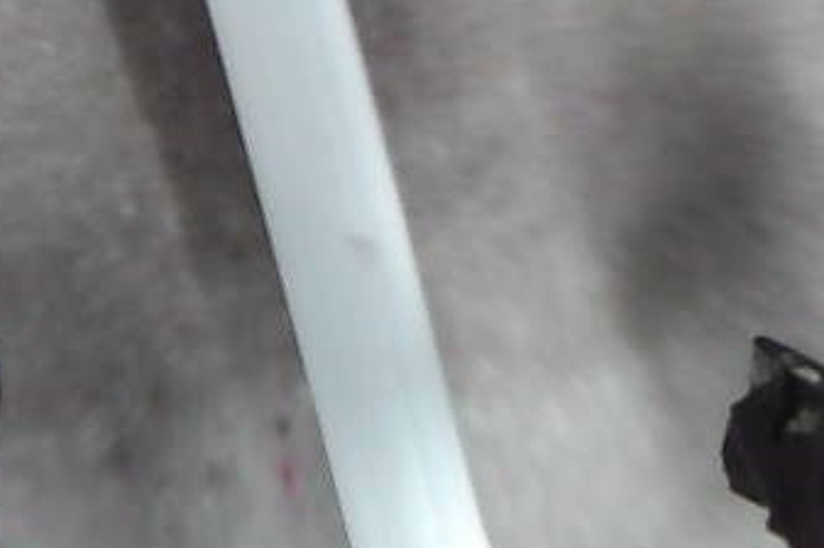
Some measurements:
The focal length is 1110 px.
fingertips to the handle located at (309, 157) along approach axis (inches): 1.4
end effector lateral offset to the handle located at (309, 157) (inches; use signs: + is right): -0.4
